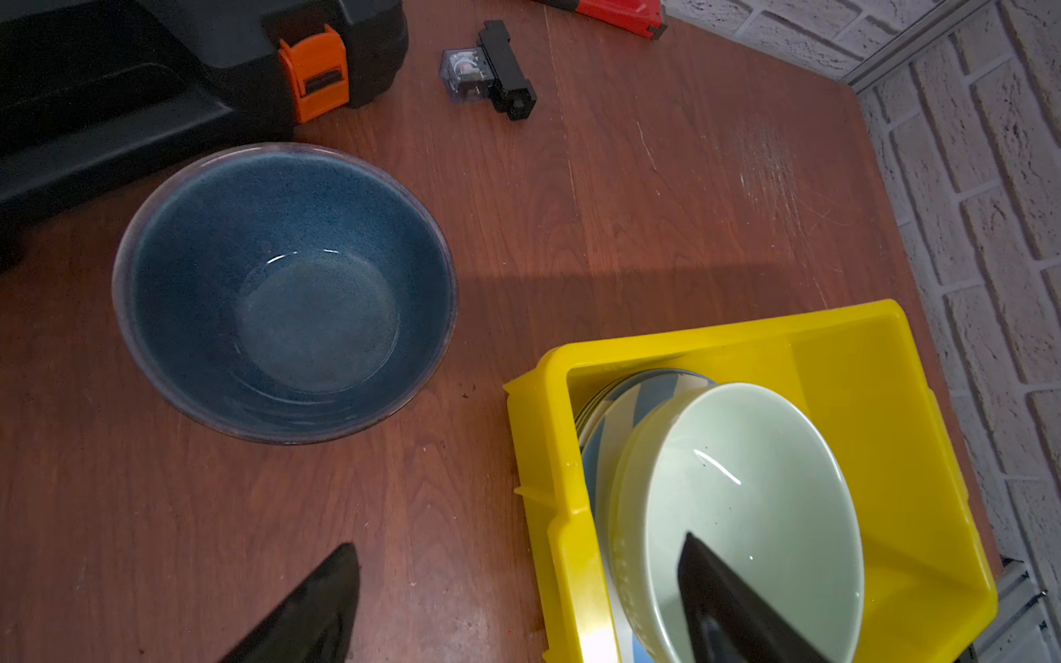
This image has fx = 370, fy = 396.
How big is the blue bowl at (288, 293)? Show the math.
Physical size ≈ 13.8 cm
Edge pixels: (284, 143), (284, 443)
Size in pixels = 443 − 143 = 300 px
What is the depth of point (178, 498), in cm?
19.6
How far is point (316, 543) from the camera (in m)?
0.215
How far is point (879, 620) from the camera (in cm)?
29.1
